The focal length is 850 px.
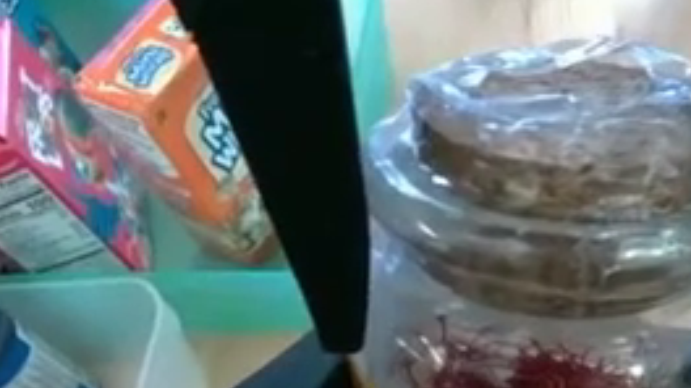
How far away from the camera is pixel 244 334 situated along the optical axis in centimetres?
39.9

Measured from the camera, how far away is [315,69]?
6.7cm

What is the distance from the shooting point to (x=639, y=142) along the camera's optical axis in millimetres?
72

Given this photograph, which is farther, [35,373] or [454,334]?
[35,373]

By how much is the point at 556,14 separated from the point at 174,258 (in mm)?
243

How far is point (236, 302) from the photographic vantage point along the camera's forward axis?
0.371 m

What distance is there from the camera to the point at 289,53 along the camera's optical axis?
66 mm

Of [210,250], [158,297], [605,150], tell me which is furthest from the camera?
[210,250]

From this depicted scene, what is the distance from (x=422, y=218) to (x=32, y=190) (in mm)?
305

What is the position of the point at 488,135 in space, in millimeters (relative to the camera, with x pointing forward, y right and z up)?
(75, 13, 5)

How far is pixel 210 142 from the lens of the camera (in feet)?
1.173

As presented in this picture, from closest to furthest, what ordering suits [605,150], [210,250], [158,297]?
1. [605,150]
2. [158,297]
3. [210,250]

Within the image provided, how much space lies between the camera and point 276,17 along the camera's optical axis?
0.065 metres

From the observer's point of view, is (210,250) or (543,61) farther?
(210,250)

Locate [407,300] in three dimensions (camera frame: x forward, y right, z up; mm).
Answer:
(82, 6, -10)

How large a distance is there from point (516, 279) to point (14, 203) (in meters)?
0.317

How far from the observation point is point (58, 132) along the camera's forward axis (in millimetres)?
380

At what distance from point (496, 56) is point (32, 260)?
13.18 inches

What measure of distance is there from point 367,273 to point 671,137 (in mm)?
30

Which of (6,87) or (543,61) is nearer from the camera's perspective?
(543,61)

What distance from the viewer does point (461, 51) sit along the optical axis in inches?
18.37

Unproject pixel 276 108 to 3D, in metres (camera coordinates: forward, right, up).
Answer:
(0.069, -0.005, 0.007)
